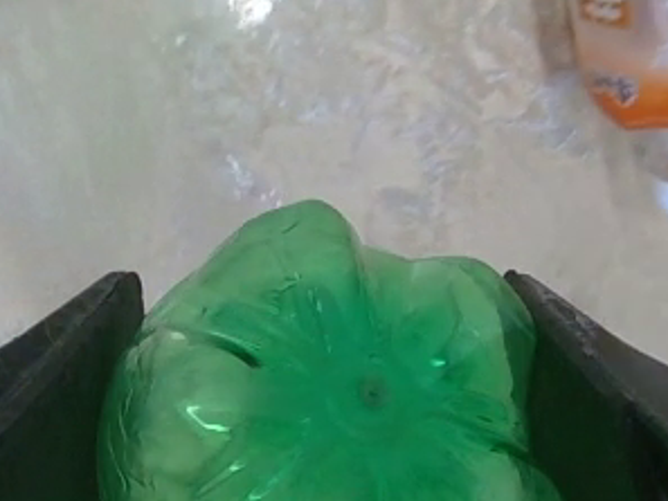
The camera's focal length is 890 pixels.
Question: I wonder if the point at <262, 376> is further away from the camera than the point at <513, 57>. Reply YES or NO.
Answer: NO

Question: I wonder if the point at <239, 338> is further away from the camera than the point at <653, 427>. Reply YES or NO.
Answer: YES

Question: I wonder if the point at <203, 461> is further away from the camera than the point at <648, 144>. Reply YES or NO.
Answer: NO

